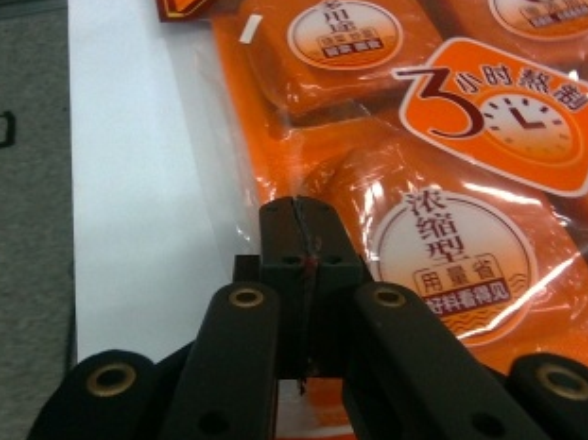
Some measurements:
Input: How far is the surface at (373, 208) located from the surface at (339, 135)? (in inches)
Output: Estimated: 0.9 in.
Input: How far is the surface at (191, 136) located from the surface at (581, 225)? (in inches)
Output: Estimated: 4.4 in.
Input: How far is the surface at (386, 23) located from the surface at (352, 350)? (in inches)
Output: Estimated: 4.0 in.
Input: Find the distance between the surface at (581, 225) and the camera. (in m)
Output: The depth is 0.104 m.
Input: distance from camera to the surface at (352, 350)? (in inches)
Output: 3.0 in.
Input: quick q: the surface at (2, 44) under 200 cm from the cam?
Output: yes
